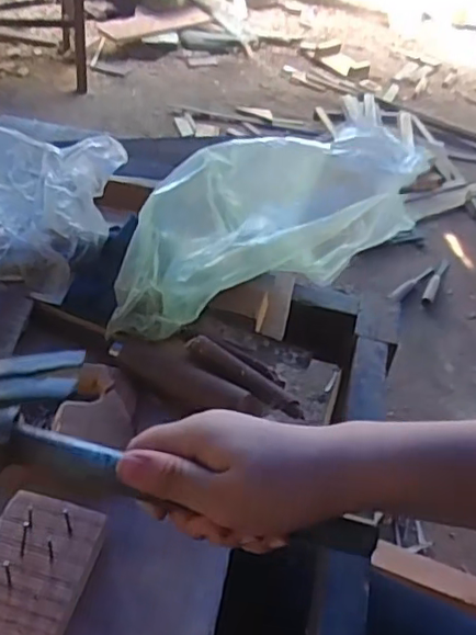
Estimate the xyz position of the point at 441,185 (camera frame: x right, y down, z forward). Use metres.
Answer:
(0.768, -0.498, 2.412)

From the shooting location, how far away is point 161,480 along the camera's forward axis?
328 millimetres

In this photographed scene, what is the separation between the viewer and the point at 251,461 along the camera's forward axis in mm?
324

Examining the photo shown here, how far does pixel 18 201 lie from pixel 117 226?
11.4cm

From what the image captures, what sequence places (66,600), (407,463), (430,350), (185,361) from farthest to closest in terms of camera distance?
(430,350) → (185,361) → (66,600) → (407,463)

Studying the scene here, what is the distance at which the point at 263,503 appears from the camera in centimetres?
32.3

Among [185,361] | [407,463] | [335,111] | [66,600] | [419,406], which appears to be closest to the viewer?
[407,463]

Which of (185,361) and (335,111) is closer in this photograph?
(185,361)

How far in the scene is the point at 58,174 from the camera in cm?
64.5

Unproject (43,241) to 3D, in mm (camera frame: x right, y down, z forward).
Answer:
(-185, -73, 624)

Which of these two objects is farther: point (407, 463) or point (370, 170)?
point (370, 170)

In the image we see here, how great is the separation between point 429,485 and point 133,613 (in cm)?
22.8

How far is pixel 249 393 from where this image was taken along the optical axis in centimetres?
55.4

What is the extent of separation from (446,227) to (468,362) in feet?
2.360

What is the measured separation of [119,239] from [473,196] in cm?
213.0

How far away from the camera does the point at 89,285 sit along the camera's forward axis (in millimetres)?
604

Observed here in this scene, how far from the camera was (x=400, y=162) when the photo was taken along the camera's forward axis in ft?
2.169

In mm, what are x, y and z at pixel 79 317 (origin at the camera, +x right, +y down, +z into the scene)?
(-148, -1, 617)

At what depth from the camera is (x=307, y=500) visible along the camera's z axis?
1.074 ft

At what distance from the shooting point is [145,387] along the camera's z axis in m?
0.569

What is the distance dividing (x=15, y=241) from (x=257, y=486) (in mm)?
415

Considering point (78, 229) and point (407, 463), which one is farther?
point (78, 229)

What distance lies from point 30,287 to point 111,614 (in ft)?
1.028
